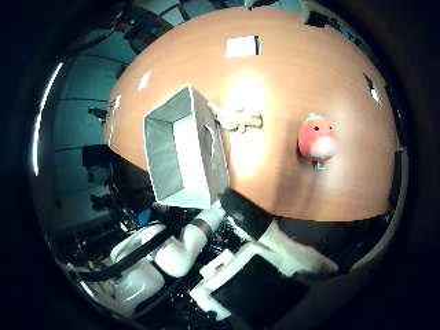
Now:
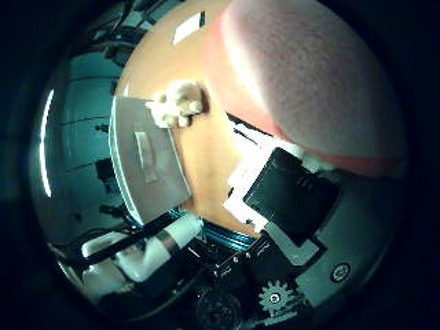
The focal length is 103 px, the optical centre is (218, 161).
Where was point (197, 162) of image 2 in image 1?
[244, 160]
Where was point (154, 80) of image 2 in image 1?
[201, 81]
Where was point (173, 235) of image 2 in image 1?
[208, 222]
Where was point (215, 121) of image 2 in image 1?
[265, 135]
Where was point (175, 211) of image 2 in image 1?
hidden
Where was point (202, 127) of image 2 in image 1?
[255, 136]
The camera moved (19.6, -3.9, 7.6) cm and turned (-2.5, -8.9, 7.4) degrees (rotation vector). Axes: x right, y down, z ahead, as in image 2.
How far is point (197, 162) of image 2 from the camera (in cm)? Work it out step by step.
Match in image 1: (244, 160)
Lens distortion: small
Corrected for the turn = (244, 160) rotated by (2.5, 8.9, -7.4) degrees = (261, 151)
Parallax in x = 261 - 197 = 64 px
Pixels from centre = 261 - 218 = 43 px
Depth = (focal length × move right - pixels from centre × move ahead) / parallax = (103 × 19.6 - 43 × 7.6) / 64 = (2018.8 - 326.8) / 64 = 1692 / 64 = 26.4 cm
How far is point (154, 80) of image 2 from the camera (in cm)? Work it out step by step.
Match in image 1: (201, 81)
Lens distortion: too large to triangulate
Depth by eye ≈ 30.3 cm
